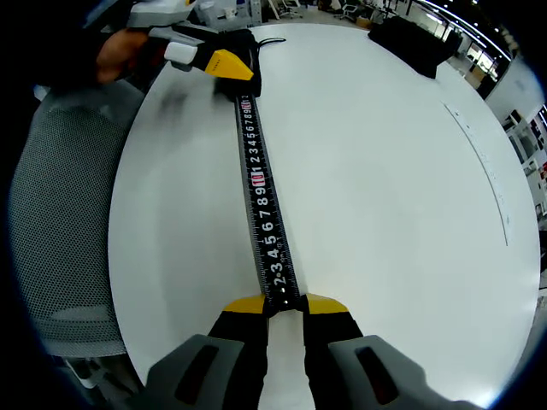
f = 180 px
The camera's distance to the case at (x=235, y=83) is greater than its distance to the numbered blade at (x=261, y=197) by 3.4cm.
The segment joining the numbered blade at (x=261, y=197) and the case at (x=235, y=83) has a length of 14.6cm.
Between the surface at (x=298, y=266) and the surface at (x=235, y=108), the distance is 17.9cm.
The distance from the camera to the surface at (x=257, y=150) is 14.8cm.
From the viewpoint of this photo, the surface at (x=149, y=306) is 12.0cm away.
The real-world distance between the surface at (x=149, y=306) and the surface at (x=208, y=148) is approximately 17.0cm.
Given the surface at (x=298, y=266) and the surface at (x=208, y=148), the farther one from the lens is the surface at (x=208, y=148).
